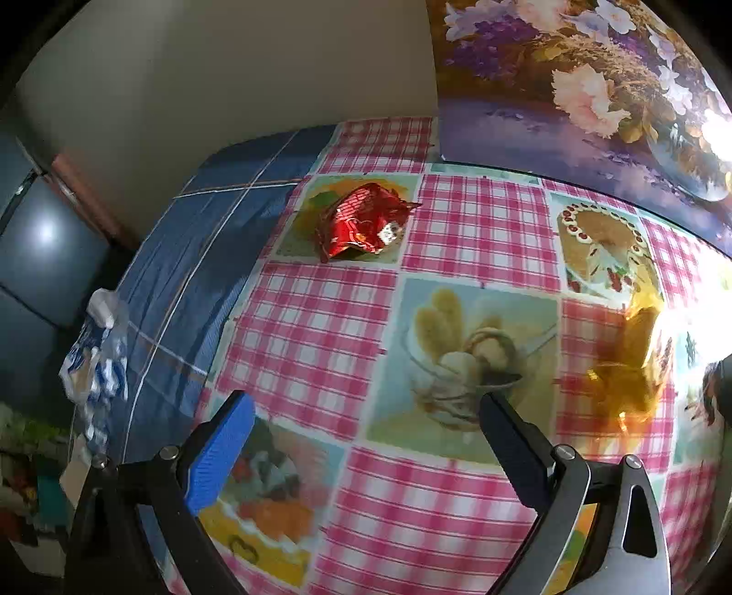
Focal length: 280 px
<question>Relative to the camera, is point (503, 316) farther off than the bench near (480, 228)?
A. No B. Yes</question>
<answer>A.</answer>
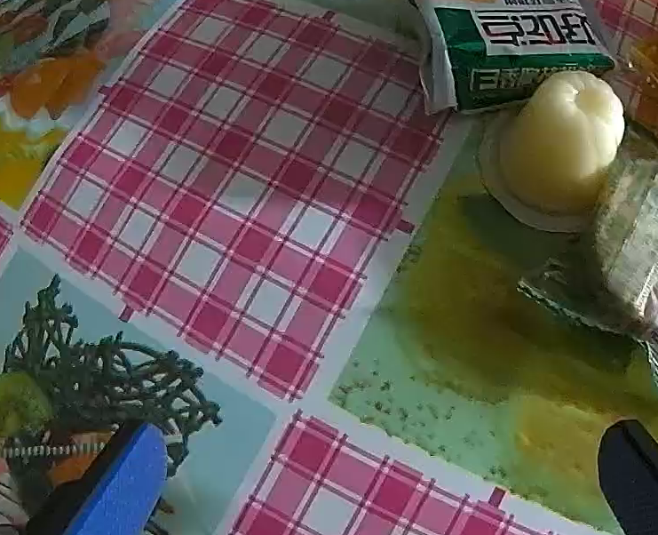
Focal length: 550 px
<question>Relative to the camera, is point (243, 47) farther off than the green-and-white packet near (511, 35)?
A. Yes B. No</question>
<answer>A.</answer>
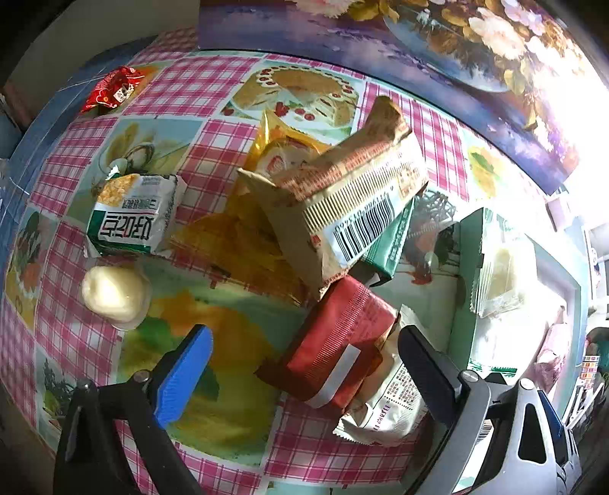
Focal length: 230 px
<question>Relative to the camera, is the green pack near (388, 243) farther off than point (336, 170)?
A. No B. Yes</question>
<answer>B.</answer>
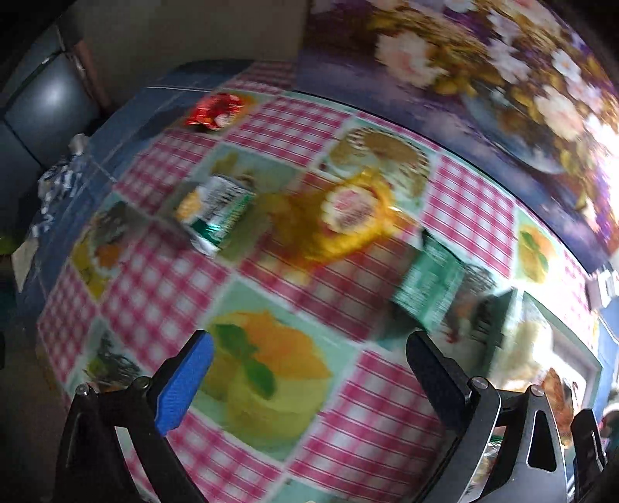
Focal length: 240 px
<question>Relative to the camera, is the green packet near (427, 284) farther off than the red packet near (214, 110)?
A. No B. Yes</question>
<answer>A.</answer>
